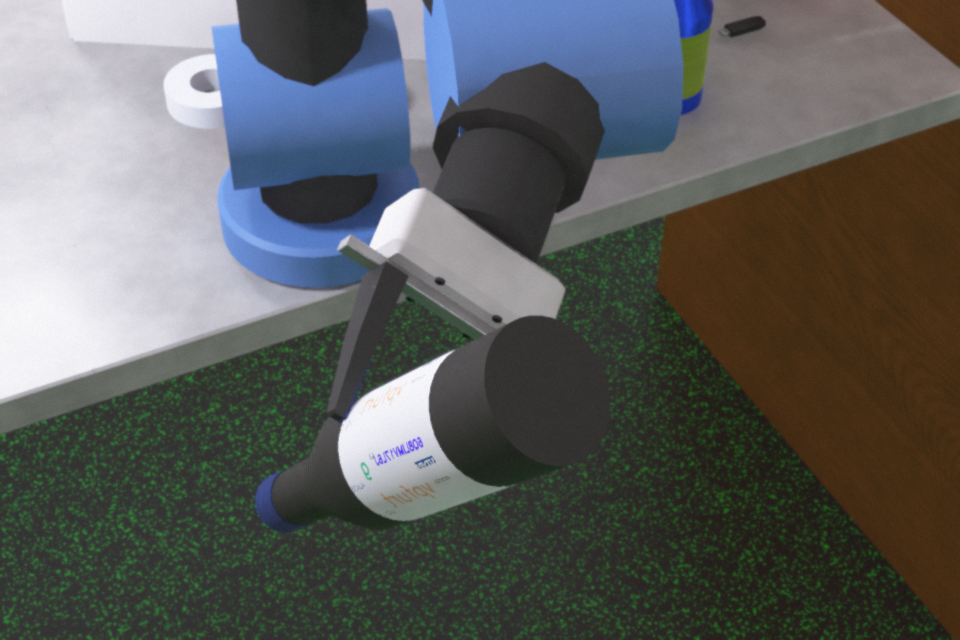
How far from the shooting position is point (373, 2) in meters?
1.17

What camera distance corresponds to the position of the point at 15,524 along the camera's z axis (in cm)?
203.8

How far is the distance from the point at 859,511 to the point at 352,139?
1.29 meters

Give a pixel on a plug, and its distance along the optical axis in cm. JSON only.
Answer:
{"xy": [743, 26], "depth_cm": 122.5}

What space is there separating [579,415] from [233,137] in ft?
1.39

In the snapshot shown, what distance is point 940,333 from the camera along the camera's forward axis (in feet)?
5.70

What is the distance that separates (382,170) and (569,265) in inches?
57.14

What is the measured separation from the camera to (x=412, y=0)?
1.16 metres

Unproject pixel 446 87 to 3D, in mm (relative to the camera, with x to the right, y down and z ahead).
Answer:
(-17, -119, 766)

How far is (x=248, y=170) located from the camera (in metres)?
0.95

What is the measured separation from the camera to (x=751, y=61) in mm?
1202

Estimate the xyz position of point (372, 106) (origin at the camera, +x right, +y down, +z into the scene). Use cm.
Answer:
(-6.7, -13.3, 93.5)

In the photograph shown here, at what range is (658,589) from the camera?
77.42 inches

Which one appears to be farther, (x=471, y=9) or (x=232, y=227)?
(x=232, y=227)

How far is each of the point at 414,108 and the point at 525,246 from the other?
461 mm

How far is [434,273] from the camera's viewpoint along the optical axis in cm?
69.0

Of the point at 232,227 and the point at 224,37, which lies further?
the point at 232,227
